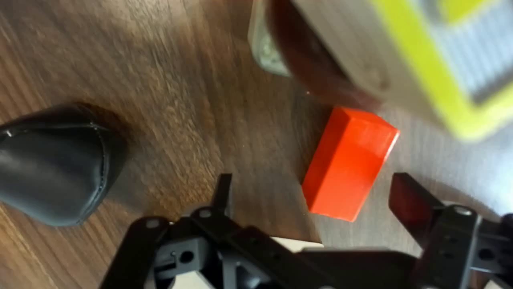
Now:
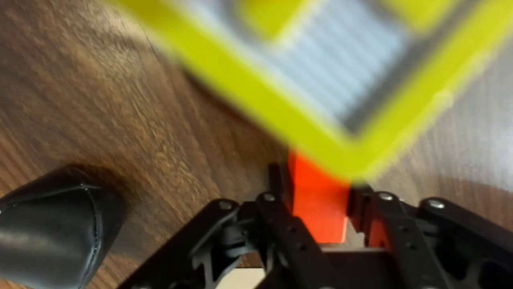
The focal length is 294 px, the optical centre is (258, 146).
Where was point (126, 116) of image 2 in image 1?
[143, 64]
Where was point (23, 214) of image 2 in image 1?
[33, 141]
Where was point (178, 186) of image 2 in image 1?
[181, 142]
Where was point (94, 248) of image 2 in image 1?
[99, 186]
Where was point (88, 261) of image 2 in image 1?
[92, 198]
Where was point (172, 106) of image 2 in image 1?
[192, 63]
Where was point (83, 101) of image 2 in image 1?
[102, 39]
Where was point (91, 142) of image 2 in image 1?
[103, 83]
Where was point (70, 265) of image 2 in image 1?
[73, 199]
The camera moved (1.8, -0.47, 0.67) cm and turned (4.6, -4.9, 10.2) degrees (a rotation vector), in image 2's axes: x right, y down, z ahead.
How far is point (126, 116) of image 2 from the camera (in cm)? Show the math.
In image 1: (143, 64)
Lens distortion: small
Corrected for the turn = (143, 64) rotated by (-4.6, 4.9, -10.2) degrees = (163, 109)
Parallax in x = 163 - 126 = 37 px
Pixels from centre = 163 - 258 = -95 px
Depth = (focal length × move right - pixels from centre × move ahead) / parallax = (294 × 1.8 - (-95) × 0.67) / 37 = (529.2 - (-63.65)) / 37 = 592.85 / 37 = 16.0 cm
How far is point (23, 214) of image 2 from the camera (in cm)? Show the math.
In image 1: (33, 141)
Lens distortion: small
Corrected for the turn = (33, 141) rotated by (-4.6, 4.9, -10.2) degrees = (74, 200)
Parallax in x = 74 - 23 = 51 px
Pixels from centre = 74 - 258 = -184 px
Depth = (focal length × move right - pixels from centre × move ahead) / parallax = (294 × 1.8 - (-184) × 0.67) / 51 = (529.2 - (-123.28)) / 51 = 652.48 / 51 = 12.8 cm
